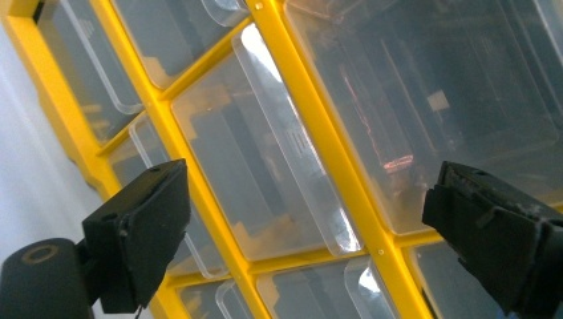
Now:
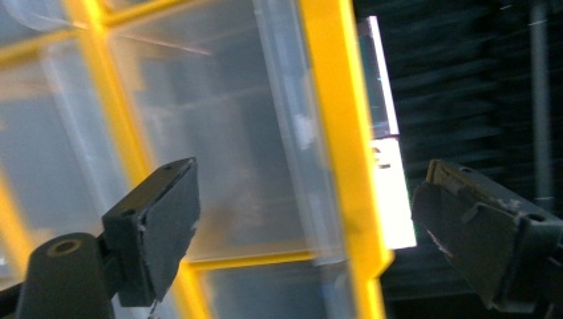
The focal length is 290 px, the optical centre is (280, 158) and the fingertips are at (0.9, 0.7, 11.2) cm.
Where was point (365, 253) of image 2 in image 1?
out of view
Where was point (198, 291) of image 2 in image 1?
[410, 271]
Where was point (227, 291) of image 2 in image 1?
[437, 270]
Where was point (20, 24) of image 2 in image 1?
[217, 24]
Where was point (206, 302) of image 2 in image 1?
[419, 283]
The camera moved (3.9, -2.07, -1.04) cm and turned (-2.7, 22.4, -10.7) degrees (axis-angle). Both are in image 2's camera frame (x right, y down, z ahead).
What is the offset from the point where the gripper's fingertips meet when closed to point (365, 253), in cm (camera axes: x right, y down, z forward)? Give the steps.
In image 1: out of view, so can't triangulate
Depth: about 12.0 cm
Right of the camera = (x - centre x) * depth / focal length = (365 - 280) * 12.0 / 290 = 3.5 cm
Down from the camera = (y - centre y) * depth / focal length = (253 - 158) * 12.0 / 290 = 3.9 cm
Offset = (right, down, depth) - fingertips = (3.5, 3.9, 12.0) - (0.9, 0.7, 11.2) = (2.6, 3.2, 0.8) cm
Is that point where the fingertips would close? no
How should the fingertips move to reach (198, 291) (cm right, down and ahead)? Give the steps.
In image 1: (410, 271)
Lens distortion: small
With the camera's turn undone = (410, 271) rotated by (2.7, -22.4, 10.7) degrees = (269, 258)
Parallax in x = 269 - 198 = 71 px
Pixels from centre = 269 - 280 = -11 px
Depth = (focal length * move right - pixels from centre * move ahead) / parallax = (290 * 3.9 - (-11) * (-1.04)) / 71 = (1131 - 11.44) / 71 = 1119.56 / 71 = 15.8 cm
Right of the camera = (x - centre x) * depth / focal length = (198 - 280) * 15.8 / 290 = -4.5 cm
Down from the camera = (y - centre y) * depth / focal length = (291 - 158) * 15.8 / 290 = 7.2 cm
Offset = (right, down, depth) - fingertips = (-4.5, 7.2, 15.8) - (0.9, 0.7, 11.2) = (-5.4, 6.5, 4.6) cm
Is that point where the fingertips would close? no
